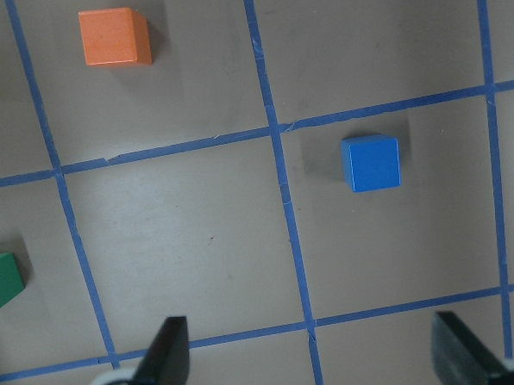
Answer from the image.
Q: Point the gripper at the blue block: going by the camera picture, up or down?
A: up
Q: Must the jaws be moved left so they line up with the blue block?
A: No.
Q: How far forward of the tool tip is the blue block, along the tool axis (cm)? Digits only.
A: 23.6
